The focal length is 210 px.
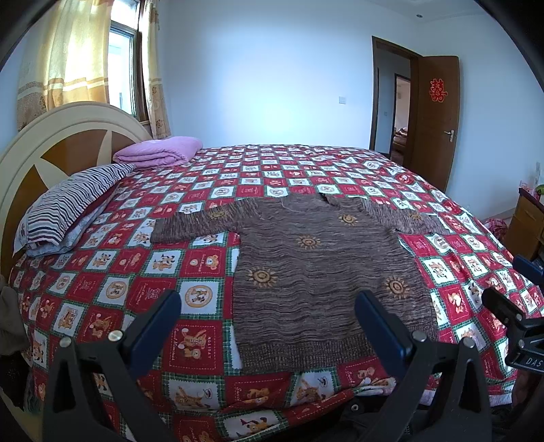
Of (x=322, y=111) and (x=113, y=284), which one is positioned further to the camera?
(x=322, y=111)

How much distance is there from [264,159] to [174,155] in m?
0.523

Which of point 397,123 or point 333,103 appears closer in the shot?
point 333,103

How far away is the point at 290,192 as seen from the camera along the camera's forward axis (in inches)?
28.71

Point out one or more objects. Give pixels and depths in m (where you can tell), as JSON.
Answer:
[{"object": "striped pillow", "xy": [71, 204]}, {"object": "red-and-white patchwork quilt", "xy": [143, 286], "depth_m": 0.353}, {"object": "curved headboard", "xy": [51, 136]}, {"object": "brown knit sweater", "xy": [316, 269], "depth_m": 0.398}, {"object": "folded pink blanket", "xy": [158, 151], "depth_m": 1.048}]

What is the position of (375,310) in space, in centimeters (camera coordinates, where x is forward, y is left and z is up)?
(8.2, -5.1, -3.7)

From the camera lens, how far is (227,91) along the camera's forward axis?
1905mm

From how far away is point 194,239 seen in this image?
0.487 metres

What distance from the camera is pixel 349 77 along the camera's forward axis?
6.046 feet

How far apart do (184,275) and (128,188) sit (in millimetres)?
748

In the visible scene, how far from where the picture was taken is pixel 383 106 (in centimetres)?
328.2

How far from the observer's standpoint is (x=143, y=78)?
48.18 inches

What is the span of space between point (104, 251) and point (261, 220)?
1.445 feet

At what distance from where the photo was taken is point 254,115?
208.4 centimetres

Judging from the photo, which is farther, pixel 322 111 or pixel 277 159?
pixel 322 111

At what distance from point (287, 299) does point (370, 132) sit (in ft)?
8.863

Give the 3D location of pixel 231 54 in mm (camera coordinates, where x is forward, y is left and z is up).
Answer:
(1655, 383, 1958)

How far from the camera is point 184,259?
0.425 m
